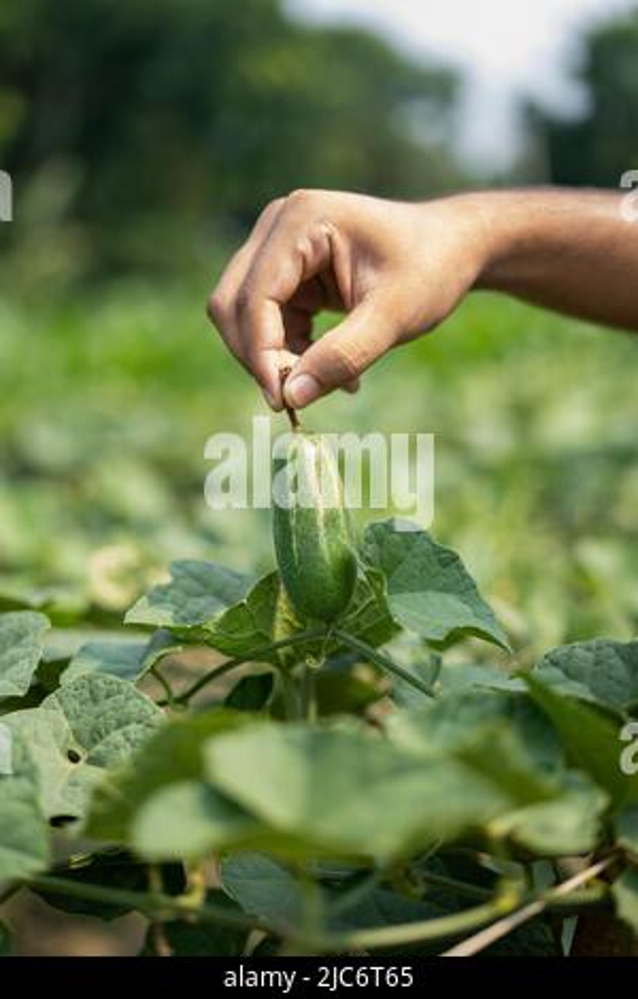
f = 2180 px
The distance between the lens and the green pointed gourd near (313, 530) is 94.9 cm.
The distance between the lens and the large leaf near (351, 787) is 73.6 cm.
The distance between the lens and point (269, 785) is 74.1 cm.
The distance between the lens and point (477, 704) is 82.1 cm.
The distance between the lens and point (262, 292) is 108.2 cm.
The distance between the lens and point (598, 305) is 137.2 cm.
